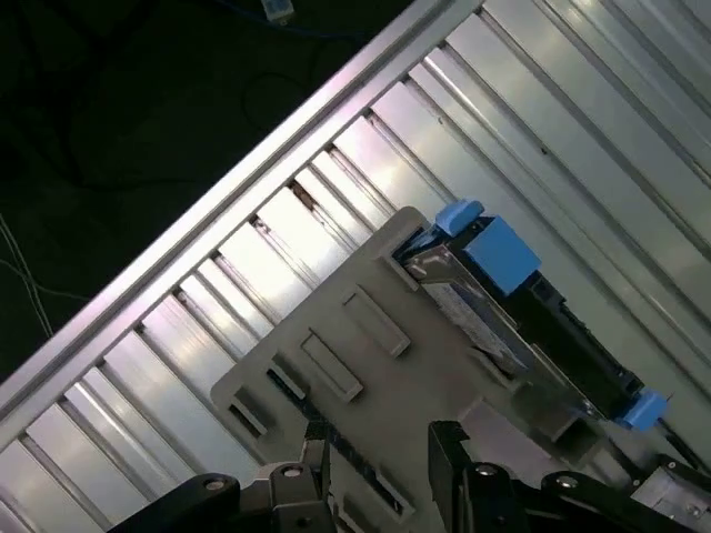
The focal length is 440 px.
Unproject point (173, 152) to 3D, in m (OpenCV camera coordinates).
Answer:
(-0.477, -0.317, 1.172)

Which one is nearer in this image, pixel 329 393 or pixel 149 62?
pixel 329 393

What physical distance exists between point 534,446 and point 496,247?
217 millimetres

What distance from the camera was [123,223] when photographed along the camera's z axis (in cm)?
116.9

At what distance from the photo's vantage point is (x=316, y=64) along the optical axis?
46.39 inches

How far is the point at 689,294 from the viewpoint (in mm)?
338

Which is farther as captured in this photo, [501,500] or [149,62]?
[149,62]

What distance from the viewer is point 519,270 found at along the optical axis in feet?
0.58

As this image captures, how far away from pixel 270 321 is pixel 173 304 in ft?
0.24

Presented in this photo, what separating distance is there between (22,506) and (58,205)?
1.06m

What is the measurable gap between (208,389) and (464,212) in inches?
9.79

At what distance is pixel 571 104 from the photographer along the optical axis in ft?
1.12

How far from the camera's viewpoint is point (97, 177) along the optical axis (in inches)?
46.04

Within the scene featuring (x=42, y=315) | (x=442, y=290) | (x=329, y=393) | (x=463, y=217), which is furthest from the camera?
(x=42, y=315)

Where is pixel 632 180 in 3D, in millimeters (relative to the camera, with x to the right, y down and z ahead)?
(219, -71, 341)

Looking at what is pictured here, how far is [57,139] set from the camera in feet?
3.83

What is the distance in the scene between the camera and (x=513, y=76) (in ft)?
1.12
